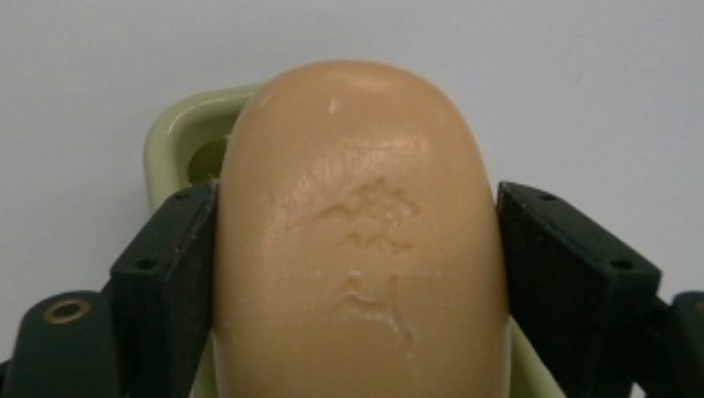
<question>For this photo, is the pale green soap dish at [181, 141] or point [588, 212] closer to the camera? Reply in plain English.</question>
<answer>the pale green soap dish at [181, 141]</answer>
<question>Which sits closer to the camera, point [698, 177] or the tan soap bar at [359, 256], in this frame? Reply in plain English.</question>
<answer>Going with the tan soap bar at [359, 256].</answer>
<question>Give me the depth of point [452, 166]. In m, please. Reply in plain English.</question>
<answer>Approximately 0.09 m.</answer>
<question>How long would a straight line from the pale green soap dish at [181, 141] to the tan soap bar at [359, 256] be in m? Reply in plain English.</question>
<answer>Close to 0.08 m.</answer>
